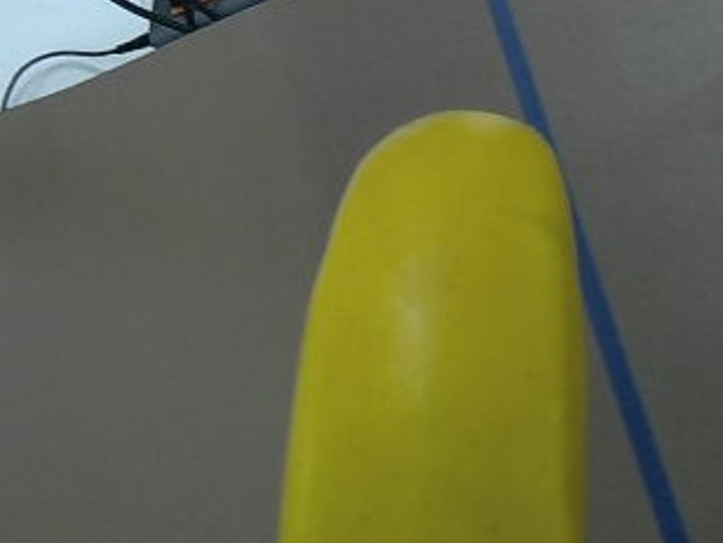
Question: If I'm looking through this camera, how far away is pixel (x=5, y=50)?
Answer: around 76.8cm

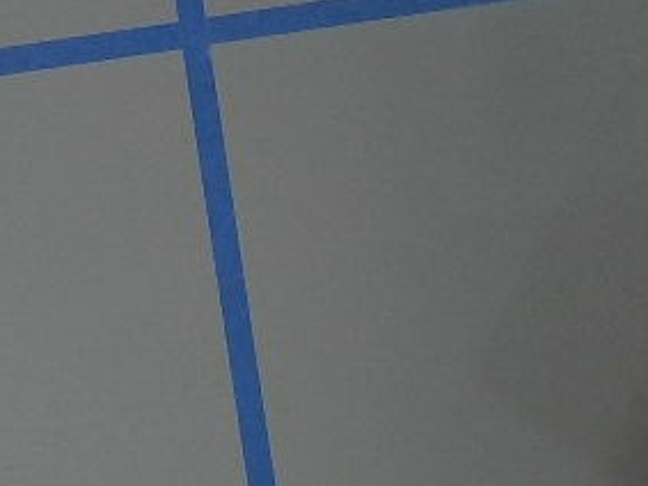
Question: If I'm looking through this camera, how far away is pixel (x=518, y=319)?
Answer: around 39.6cm

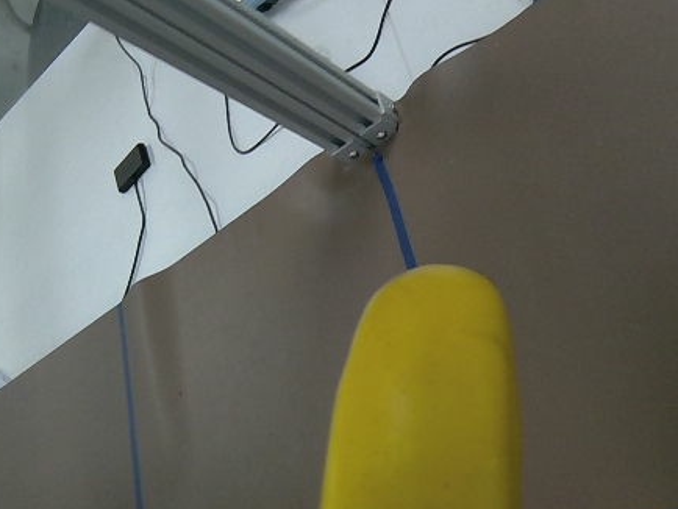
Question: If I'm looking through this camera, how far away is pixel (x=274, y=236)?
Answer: around 71.8cm

